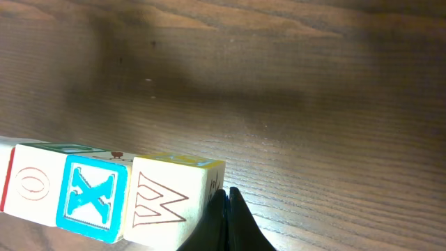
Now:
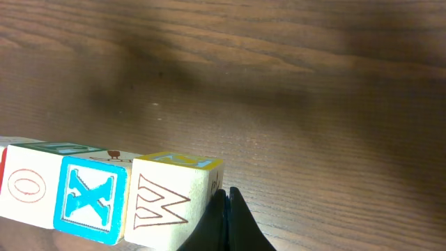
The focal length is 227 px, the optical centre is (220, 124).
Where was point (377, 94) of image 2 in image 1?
[423, 63]
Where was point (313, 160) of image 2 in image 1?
[335, 146]
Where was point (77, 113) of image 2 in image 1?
[63, 92]
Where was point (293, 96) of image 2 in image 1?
[312, 68]
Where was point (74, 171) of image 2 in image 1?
moved
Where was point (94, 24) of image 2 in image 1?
out of view
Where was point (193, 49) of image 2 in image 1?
[191, 13]
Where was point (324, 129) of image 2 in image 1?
[351, 108]
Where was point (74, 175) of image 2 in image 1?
moved
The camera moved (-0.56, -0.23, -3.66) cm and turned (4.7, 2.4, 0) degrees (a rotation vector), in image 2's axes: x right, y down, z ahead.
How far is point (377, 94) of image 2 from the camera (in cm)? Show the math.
Match in image 1: (423, 63)
Lens distortion: small
Corrected for the turn = (423, 63) rotated by (-4.7, -2.4, 0) degrees = (403, 84)
Shift in x = 403 - 377 = 26 px
Pixels from centre = 403 - 220 = 183 px
Depth = (focal length * move right - pixels from centre * move ahead) / shift = (227 * (-0.56) - 183 * (-3.66)) / 26 = (-127.12 - (-669.78)) / 26 = 542.66 / 26 = 20.9 cm
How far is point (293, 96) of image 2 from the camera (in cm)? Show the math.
Match in image 1: (312, 68)
Lens distortion: small
Corrected for the turn = (312, 68) rotated by (-4.7, -2.4, 0) degrees = (300, 88)
Shift in y = 88 - 96 = -8 px, too small to triangulate
Depth ≈ 22.0 cm
